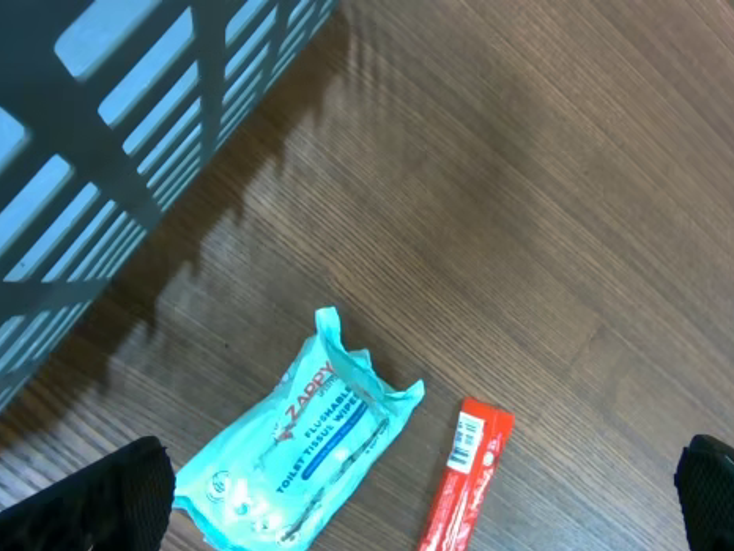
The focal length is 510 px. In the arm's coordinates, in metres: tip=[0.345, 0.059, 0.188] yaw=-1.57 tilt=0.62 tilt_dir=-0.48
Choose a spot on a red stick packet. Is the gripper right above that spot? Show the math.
Red stick packet: pixel (484, 422)
Spot straight below the gripper: (318, 378)
Error right in the image ≈ 0.103 m
Error up in the image ≈ -0.031 m
Image right, in the arm's axes = (cos(yaw), sin(yaw)) = (cos(-1.57), sin(-1.57)) = (0.001, -1.000)
Image up, in the arm's axes = (-sin(yaw), cos(yaw)) = (1.000, 0.001)
Move = error right · image right + error up · image up = 0.103 · (0.001, -1.000) + (-0.031) · (1.000, 0.001) = (-0.031, -0.103) m
Target = tip + move = (0.345, 0.059) + (-0.031, -0.103) = (0.314, -0.044) m
Length of the move = √((-0.031)² + (-0.103)²) = 0.108 m
Lined up (within 0.02 m)? 0.108 ≥ 0.02, so no
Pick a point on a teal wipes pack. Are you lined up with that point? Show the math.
Teal wipes pack: pixel (263, 487)
Spot straight below the gripper: (318, 378)
Error right in the image ≈ -0.024 m
Error up in the image ≈ -0.052 m
Image right, in the arm's axes = (cos(yaw), sin(yaw)) = (cos(-1.57), sin(-1.57)) = (0.001, -1.000)
Image up, in the arm's axes = (-sin(yaw), cos(yaw)) = (1.000, 0.001)
Move = error right · image right + error up · image up = -0.024 · (0.001, -1.000) + (-0.052) · (1.000, 0.001) = (-0.052, 0.024) m
Target = tip + move = (0.345, 0.059) + (-0.052, 0.024) = (0.293, 0.083) m
Length of the move = √((-0.052)² + 0.024²) = 0.057 m
Lined up (within 0.02 m)? 0.057 ≥ 0.02, so no
